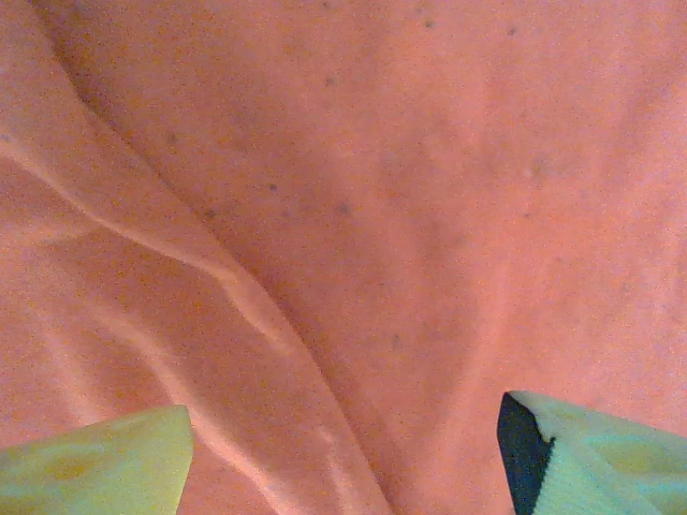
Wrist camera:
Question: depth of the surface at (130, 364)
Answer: 116 mm.

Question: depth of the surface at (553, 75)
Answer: 124 mm.

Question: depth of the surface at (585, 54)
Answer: 125 mm.

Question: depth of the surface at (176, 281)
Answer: 115 mm.

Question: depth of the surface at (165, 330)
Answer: 116 mm.

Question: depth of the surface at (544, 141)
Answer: 129 mm.

